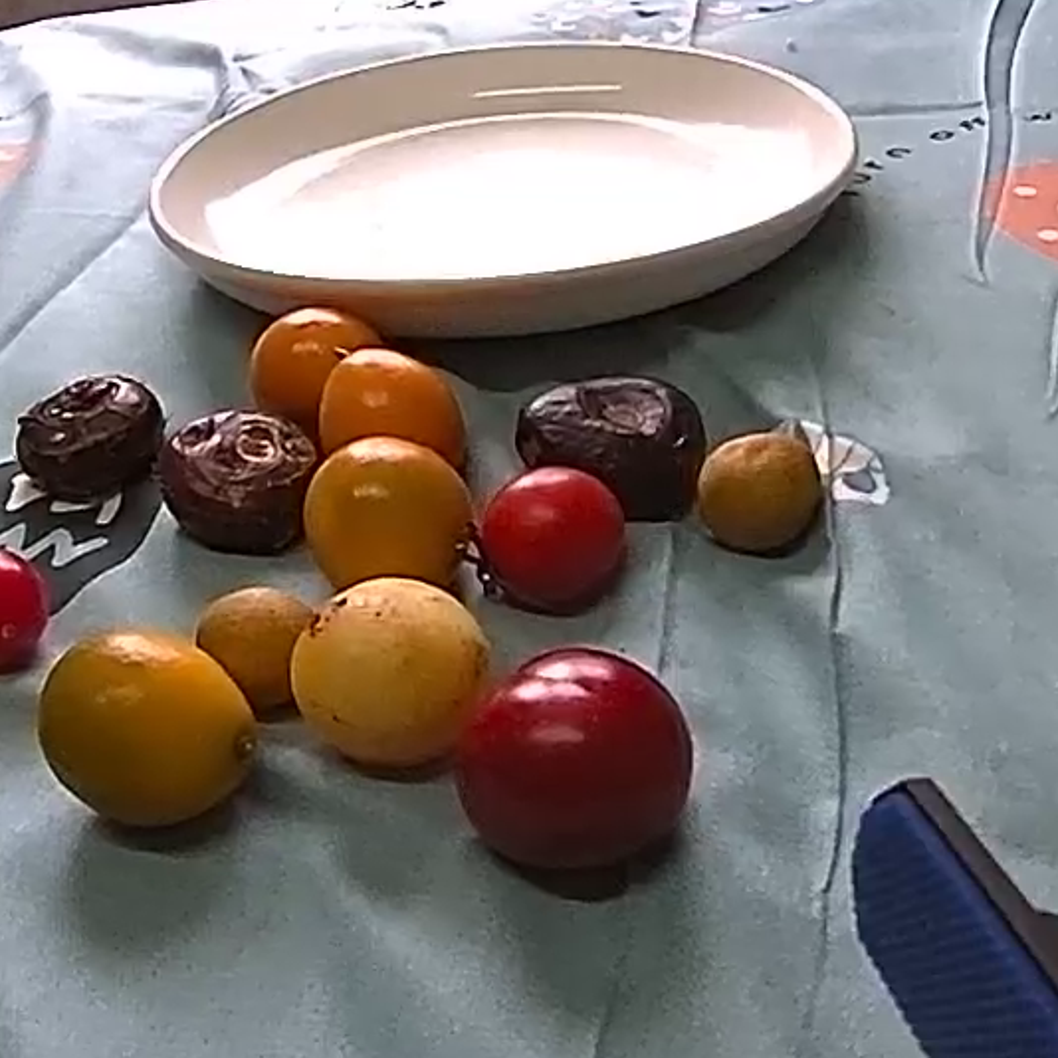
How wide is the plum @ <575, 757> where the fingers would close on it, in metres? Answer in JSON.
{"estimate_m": 0.040}
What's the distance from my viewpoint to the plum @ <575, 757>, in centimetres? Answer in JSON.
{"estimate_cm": 19.1}
